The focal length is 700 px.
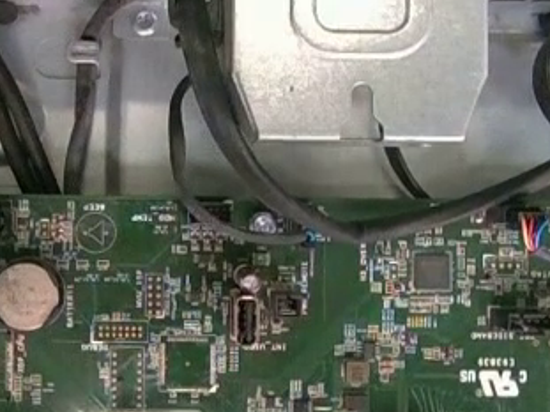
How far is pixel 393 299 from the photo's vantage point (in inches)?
8.70

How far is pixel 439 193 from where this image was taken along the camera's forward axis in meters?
0.237

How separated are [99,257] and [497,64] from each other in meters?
0.143

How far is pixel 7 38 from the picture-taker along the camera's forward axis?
22.0cm

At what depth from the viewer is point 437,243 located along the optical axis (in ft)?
0.732

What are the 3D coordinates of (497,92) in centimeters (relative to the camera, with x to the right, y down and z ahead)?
(7.1, -3.7, 24.0)

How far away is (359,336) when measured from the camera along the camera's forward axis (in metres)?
0.219

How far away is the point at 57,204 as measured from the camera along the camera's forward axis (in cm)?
20.6

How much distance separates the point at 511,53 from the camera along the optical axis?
0.242 m

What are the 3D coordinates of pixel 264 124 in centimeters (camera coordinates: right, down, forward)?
(-0.2, -1.5, 13.3)

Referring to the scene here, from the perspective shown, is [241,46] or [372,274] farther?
[372,274]

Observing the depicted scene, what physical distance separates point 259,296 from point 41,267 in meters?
0.066

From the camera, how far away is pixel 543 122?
0.794 feet

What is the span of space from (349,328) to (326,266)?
0.020 meters

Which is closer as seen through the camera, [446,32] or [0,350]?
[446,32]

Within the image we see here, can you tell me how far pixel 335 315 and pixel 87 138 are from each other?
0.314ft

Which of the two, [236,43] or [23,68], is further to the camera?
[23,68]

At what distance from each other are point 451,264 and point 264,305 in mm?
58

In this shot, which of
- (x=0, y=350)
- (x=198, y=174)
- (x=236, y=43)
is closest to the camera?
(x=236, y=43)

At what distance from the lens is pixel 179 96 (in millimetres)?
218

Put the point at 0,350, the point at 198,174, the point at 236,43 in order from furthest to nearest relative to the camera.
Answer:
the point at 198,174
the point at 0,350
the point at 236,43

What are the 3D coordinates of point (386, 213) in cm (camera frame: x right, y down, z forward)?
(3.3, 0.2, 21.9)

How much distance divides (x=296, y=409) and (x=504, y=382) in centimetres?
6.4
